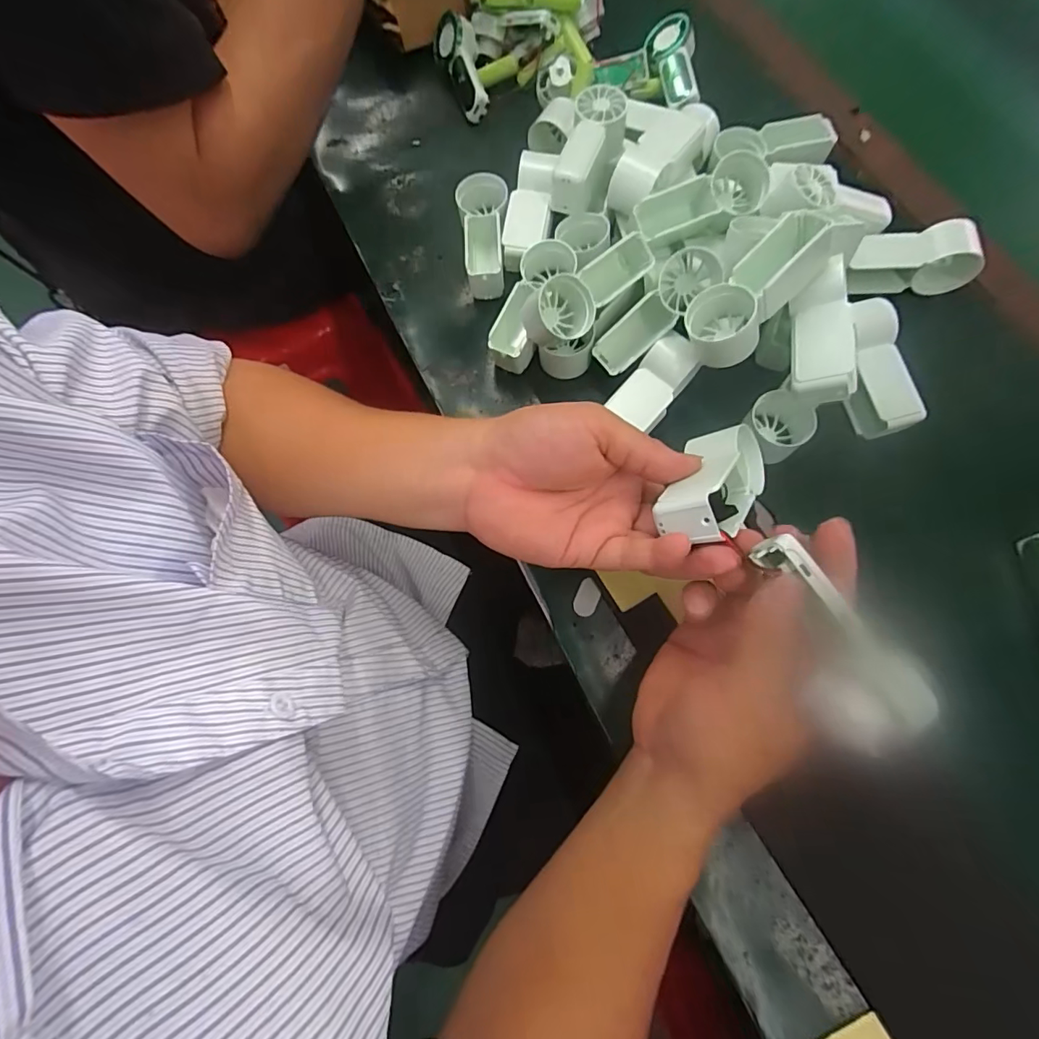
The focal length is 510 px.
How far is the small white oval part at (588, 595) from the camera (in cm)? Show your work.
Opposite edges: (594, 580), (578, 616)
Physical size ≈ 2.5 cm
Size in the image = √((594 - 578)² + (616 - 580)²) = 39 px
Depth = focal length · physical size / size in the image = 510 · 2.5 / 39 = 32.7 cm
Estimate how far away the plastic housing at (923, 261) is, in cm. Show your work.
Opposite edges: (846, 275), (983, 249)
Physical size ≈ 10.1 cm
Size in the image = √((983 - 846)² + (275 - 249)²) = 139 px
Depth = focal length · physical size / size in the image = 510 · 10.1 / 139 = 37.1 cm
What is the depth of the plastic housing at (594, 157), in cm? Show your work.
Opposite edges: (610, 85), (569, 214)
Physical size ≈ 10.0 cm
Size in the image = √((610 - 569)² + (214 - 85)²) = 135 px
Depth = focal length · physical size / size in the image = 510 · 10.0 / 135 = 37.8 cm
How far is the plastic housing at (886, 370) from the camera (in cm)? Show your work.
Opposite edges: (854, 303), (892, 433)
Physical size ≈ 9.2 cm
Size in the image = √((892 - 854)² + (433 - 303)²) = 135 px
Depth = focal length · physical size / size in the image = 510 · 9.2 / 135 = 34.8 cm
